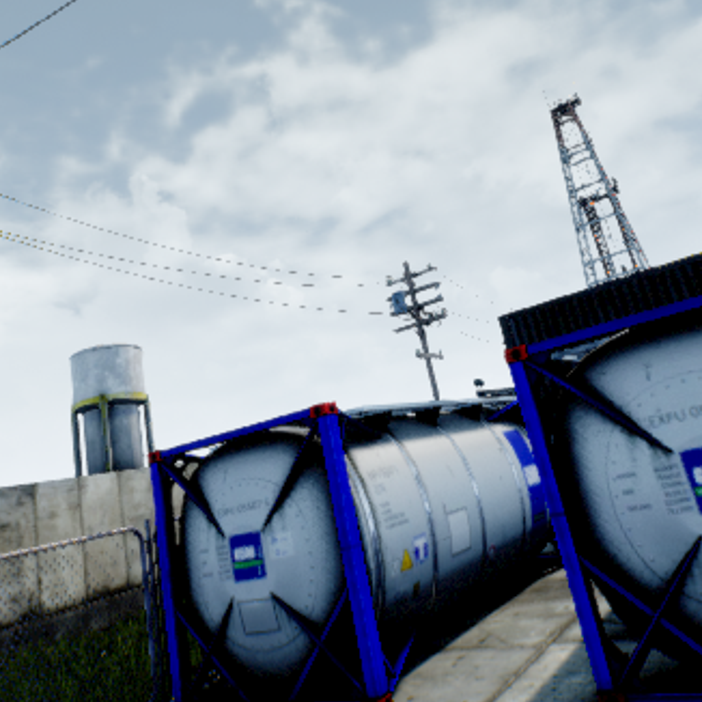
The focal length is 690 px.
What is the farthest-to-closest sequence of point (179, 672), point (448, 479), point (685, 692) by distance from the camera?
1. point (448, 479)
2. point (179, 672)
3. point (685, 692)

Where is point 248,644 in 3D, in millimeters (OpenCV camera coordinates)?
(-1151, 3256, 8497)

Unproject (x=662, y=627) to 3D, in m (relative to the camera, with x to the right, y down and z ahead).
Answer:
(2.59, 2.24, 6.13)

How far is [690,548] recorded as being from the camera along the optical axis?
585cm

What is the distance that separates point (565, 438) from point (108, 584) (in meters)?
15.3

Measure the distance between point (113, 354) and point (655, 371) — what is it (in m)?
39.7

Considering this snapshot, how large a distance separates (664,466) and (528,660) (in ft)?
10.3

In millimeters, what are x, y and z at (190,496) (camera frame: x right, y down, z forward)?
(-1987, 1743, 9016)

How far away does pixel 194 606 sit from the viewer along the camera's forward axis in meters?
9.10

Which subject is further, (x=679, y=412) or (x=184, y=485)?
(x=184, y=485)

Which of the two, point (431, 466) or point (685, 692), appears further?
point (431, 466)

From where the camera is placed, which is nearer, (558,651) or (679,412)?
(679,412)

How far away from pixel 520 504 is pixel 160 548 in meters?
5.66

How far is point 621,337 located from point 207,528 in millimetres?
5405

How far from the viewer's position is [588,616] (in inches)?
248

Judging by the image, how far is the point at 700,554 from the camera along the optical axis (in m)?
5.81

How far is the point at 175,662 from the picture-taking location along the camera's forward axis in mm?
9018

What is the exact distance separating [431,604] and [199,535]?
3.01 meters

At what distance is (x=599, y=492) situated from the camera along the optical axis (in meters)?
6.34

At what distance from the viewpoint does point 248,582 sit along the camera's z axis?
8414 millimetres

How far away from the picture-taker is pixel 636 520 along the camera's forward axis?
6.11m

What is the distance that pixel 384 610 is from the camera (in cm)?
814

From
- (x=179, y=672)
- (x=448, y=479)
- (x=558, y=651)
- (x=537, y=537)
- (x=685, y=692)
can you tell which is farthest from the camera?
(x=537, y=537)
